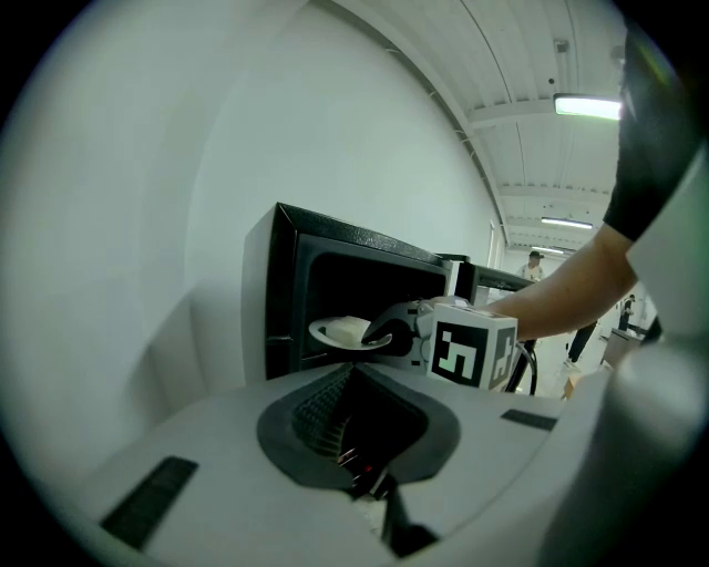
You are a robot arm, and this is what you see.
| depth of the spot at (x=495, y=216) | 314.6 centimeters |
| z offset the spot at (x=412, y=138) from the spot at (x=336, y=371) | 79.7 centimeters |
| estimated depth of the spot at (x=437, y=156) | 111.0 centimeters |
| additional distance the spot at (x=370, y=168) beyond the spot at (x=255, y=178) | 28.0 centimeters |
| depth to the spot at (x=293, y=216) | 12.2 centimeters |
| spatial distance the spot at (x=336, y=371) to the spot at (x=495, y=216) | 484.4 centimeters |
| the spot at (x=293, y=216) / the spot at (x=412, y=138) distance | 128.1 centimeters |
